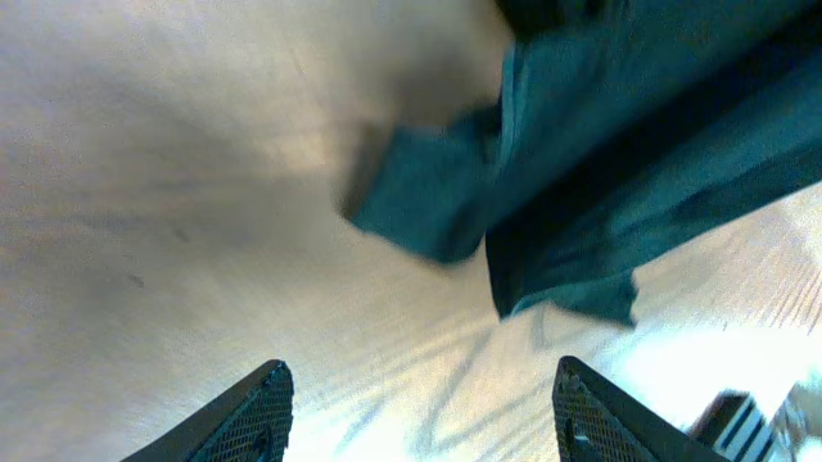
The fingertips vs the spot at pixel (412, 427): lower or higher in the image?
higher

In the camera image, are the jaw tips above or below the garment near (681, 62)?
below

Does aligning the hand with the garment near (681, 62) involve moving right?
yes

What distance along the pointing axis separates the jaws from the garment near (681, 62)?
0.137 metres

